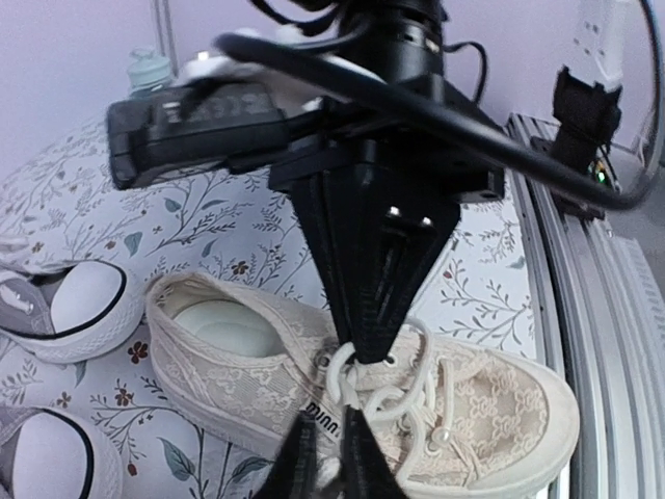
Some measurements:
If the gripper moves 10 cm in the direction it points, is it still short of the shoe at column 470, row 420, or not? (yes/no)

No

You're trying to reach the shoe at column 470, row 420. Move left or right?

right

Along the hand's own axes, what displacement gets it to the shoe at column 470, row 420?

Right by 7.3 cm, down by 6.5 cm and forward by 4.3 cm

